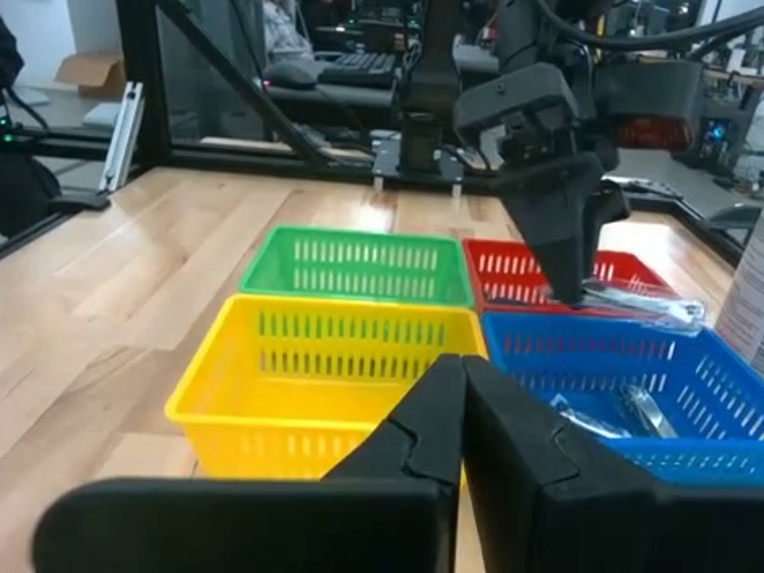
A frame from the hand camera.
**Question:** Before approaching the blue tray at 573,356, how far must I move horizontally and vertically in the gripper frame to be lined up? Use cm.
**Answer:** 9.0 to the right, 10.9 down

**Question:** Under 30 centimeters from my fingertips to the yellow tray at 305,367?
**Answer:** yes

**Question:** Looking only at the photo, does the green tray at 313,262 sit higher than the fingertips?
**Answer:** yes

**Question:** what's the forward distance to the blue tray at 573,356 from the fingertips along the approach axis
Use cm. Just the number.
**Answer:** 21.1

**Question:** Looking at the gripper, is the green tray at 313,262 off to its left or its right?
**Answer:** left

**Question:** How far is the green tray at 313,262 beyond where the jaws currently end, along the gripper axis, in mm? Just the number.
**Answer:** 315

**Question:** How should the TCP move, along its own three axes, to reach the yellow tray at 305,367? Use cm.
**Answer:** 8.4 to the left, 11.4 down, 20.3 forward

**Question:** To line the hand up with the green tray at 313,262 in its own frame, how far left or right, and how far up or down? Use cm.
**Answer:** 9.8 to the left, 7.9 down

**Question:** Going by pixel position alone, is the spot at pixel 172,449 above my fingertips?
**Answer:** no

